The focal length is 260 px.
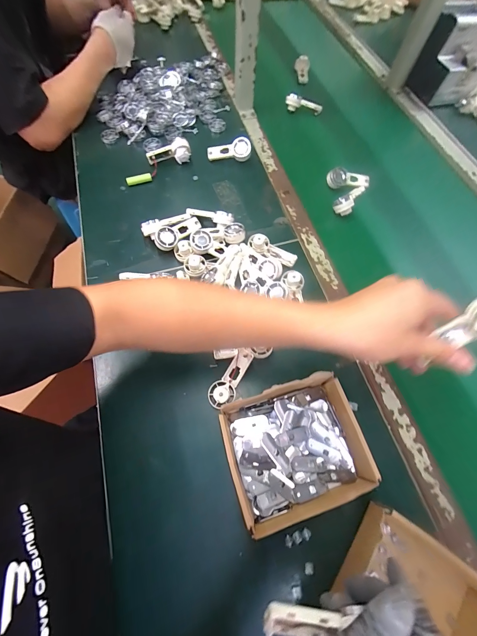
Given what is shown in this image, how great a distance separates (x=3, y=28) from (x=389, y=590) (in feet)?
3.08

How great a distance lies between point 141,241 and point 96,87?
41.4 cm

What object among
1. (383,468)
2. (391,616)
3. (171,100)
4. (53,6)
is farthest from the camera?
(53,6)

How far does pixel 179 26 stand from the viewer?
80.9 centimetres

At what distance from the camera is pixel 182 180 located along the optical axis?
55.9cm

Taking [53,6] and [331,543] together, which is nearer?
[331,543]

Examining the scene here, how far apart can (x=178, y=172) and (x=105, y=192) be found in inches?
6.13

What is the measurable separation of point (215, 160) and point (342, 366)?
0.50 meters

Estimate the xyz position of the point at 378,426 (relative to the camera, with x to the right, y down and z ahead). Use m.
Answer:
(0.209, 0.162, 0.391)

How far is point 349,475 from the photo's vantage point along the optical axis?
0.34 meters

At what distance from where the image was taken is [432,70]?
64.8 cm

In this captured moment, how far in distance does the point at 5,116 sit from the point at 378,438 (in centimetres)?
91.5

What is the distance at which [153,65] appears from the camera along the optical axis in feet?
2.22

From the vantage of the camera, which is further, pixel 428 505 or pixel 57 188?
pixel 57 188

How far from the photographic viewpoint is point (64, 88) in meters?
0.55

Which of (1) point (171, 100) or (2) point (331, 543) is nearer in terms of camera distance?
(2) point (331, 543)

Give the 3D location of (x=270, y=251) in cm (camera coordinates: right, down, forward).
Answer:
(5.9, -12.4, 48.7)

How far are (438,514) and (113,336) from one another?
1.511 feet

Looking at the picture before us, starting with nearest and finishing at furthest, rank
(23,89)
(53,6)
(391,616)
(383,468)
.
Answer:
(391,616)
(383,468)
(23,89)
(53,6)

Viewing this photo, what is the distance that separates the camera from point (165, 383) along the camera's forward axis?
1.329ft

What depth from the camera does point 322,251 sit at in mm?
500

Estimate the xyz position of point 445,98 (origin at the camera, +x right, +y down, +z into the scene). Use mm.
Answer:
(527, -560, 666)

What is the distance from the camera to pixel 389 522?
1.106ft
